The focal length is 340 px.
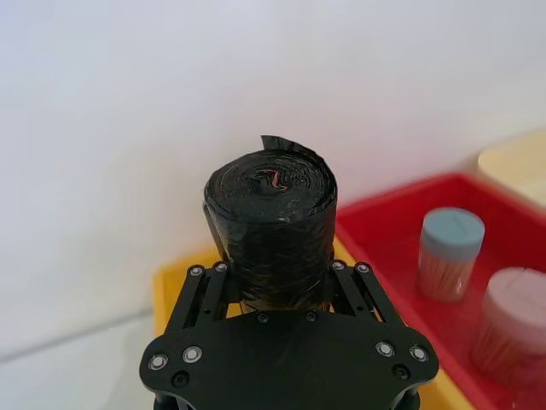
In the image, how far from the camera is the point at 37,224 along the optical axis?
0.302 meters

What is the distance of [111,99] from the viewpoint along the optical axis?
270 millimetres

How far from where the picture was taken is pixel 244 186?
12.3cm

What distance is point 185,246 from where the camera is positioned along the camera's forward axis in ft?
1.180

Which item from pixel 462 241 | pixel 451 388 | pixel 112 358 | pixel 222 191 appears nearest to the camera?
pixel 222 191

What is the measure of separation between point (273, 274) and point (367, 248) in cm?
29.6

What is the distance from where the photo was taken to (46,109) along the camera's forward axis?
10.26 inches

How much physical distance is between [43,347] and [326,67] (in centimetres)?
41.7

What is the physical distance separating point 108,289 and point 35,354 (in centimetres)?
10.8

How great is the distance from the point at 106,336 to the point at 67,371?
45 millimetres

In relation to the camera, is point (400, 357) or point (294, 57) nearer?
point (400, 357)

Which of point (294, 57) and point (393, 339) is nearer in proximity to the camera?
point (393, 339)

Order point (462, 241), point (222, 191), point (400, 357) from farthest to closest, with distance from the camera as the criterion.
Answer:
point (462, 241), point (222, 191), point (400, 357)

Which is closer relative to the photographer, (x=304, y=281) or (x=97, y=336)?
(x=304, y=281)

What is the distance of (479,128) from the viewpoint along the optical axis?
1.305 feet

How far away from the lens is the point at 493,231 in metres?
0.355

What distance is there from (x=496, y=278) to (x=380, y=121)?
18.6 cm

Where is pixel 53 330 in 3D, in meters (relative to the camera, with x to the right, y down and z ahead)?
(-0.242, 0.133, 0.366)

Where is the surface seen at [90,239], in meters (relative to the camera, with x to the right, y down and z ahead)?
(-0.178, 0.030, 0.325)

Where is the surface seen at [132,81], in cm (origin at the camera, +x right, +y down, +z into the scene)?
(-11.3, -10.2, 26.8)

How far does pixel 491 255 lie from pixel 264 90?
0.298 meters

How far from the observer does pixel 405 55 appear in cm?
32.5

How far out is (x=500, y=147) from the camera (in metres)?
0.408
